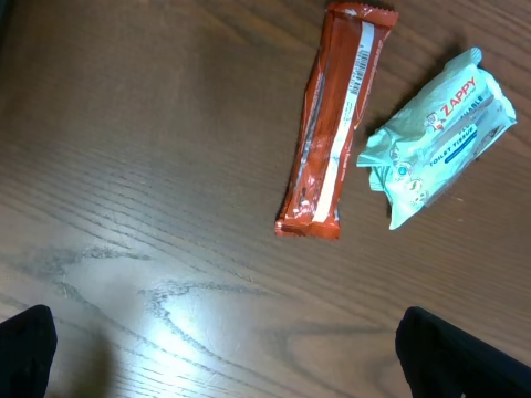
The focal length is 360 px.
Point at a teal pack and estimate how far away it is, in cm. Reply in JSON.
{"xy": [457, 116], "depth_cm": 24.4}
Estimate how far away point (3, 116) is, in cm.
26.4
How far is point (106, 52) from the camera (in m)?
0.26
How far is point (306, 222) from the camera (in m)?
0.28
